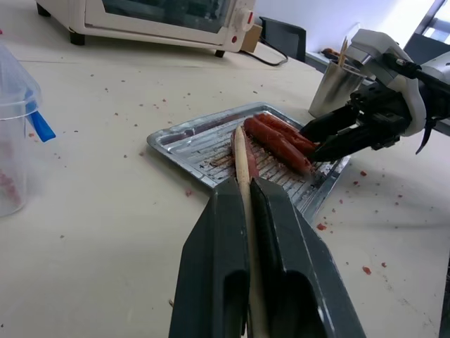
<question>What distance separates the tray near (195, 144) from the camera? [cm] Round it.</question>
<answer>about 25 centimetres</answer>
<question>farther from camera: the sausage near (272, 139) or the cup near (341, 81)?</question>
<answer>the cup</answer>
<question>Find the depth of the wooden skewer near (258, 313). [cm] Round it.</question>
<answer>about 7 centimetres</answer>
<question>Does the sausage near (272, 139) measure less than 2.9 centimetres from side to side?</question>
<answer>yep</answer>
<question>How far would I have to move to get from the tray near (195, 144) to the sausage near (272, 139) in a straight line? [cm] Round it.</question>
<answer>about 8 centimetres</answer>
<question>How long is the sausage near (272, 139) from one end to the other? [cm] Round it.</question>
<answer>about 8 centimetres</answer>
